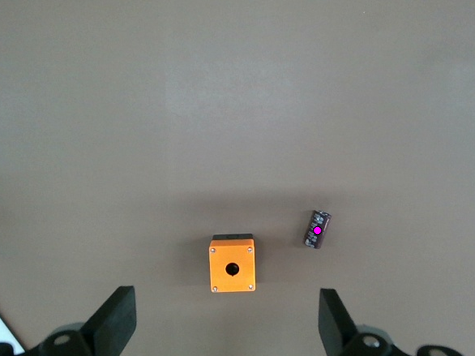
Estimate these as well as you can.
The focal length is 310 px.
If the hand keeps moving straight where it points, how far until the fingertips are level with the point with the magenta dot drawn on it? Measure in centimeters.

36.7 cm

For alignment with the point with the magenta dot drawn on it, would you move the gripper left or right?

Right

